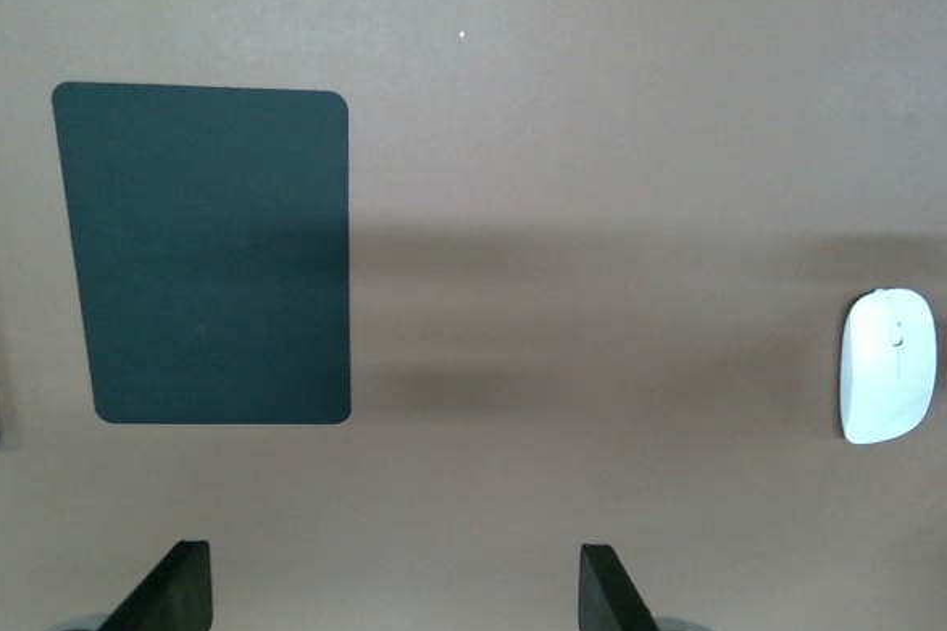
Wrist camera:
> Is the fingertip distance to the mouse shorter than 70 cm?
Yes.
